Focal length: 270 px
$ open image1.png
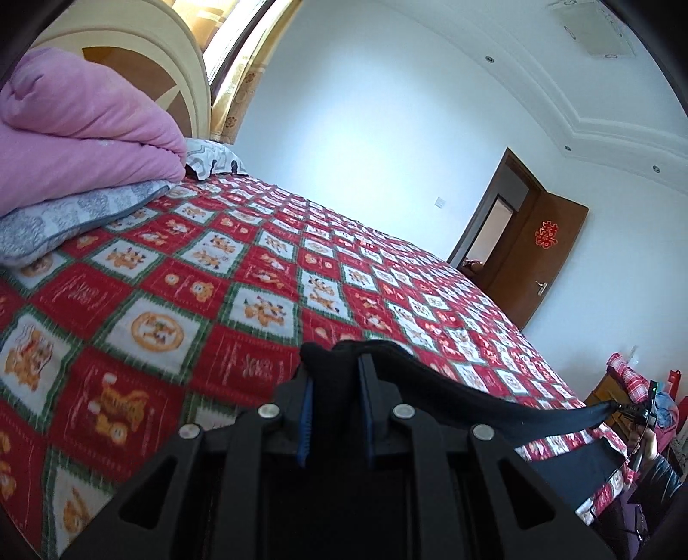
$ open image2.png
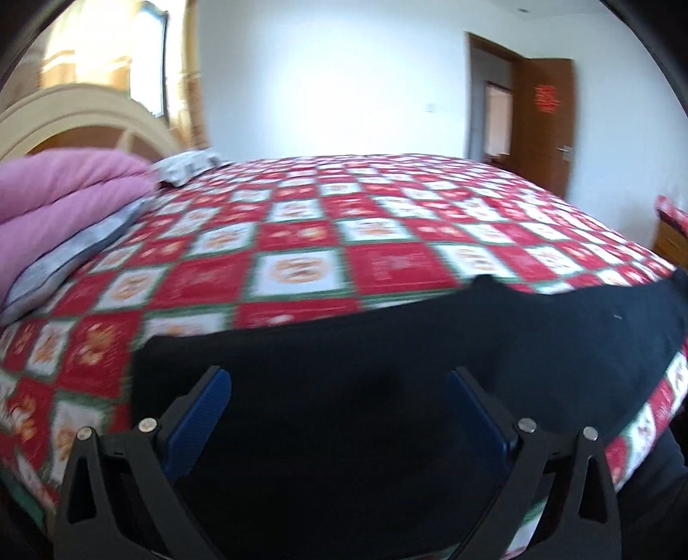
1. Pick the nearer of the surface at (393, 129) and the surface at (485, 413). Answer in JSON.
{"result": "surface at (485, 413)"}
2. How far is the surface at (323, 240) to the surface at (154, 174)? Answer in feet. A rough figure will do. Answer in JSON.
{"result_ft": 2}
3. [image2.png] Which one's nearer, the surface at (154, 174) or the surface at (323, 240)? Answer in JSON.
{"result": "surface at (323, 240)"}
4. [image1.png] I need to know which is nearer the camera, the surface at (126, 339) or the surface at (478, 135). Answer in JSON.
{"result": "surface at (126, 339)"}
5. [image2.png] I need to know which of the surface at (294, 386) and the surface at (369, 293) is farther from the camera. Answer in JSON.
{"result": "surface at (369, 293)"}
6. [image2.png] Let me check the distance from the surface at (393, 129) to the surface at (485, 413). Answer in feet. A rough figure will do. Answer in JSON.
{"result_ft": 8}
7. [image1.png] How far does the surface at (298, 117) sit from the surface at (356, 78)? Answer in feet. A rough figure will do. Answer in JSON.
{"result_ft": 2}
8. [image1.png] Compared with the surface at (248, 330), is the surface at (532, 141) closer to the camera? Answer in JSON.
{"result": false}
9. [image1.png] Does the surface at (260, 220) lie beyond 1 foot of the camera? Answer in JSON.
{"result": true}
